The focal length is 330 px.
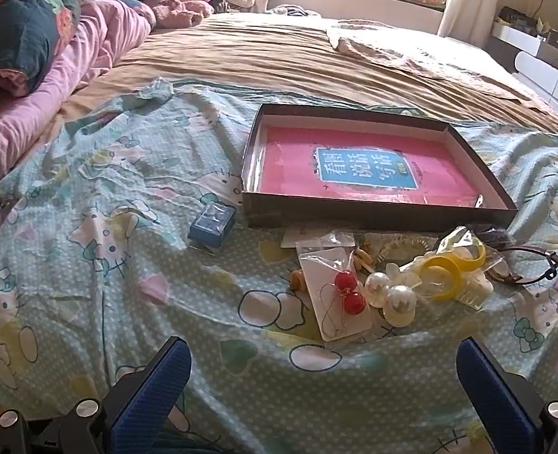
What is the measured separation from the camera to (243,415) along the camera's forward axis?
195mm

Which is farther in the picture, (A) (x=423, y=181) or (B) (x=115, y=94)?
(B) (x=115, y=94)

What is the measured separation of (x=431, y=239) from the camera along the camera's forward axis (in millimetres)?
277

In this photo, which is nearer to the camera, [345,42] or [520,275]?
[520,275]

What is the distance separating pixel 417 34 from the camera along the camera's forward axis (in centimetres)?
134.6

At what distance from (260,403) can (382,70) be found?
2.658 feet

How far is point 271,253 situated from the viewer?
285 mm

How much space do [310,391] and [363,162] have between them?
0.291 m

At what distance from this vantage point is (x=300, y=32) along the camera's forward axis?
113.1 cm

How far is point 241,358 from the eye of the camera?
0.211m

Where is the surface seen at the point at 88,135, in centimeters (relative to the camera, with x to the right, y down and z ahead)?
(-31.9, -15.5, 45.8)

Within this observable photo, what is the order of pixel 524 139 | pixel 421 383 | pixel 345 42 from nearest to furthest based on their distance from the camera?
pixel 421 383 < pixel 524 139 < pixel 345 42

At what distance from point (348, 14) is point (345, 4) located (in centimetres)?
10.0

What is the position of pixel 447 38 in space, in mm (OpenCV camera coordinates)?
(1334, -1628, 2119)

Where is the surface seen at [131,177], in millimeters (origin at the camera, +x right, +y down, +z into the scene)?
(-189, -64, 381)

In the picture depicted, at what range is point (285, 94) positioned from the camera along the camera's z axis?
578mm

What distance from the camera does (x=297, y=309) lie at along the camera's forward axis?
23.9cm

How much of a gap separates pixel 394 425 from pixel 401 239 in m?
0.162

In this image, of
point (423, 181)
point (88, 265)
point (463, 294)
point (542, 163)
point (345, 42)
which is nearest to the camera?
point (463, 294)

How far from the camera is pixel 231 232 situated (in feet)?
1.005

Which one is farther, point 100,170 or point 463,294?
point 100,170

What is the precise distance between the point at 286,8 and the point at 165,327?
105.28 inches

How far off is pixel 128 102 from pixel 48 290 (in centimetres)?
42.9
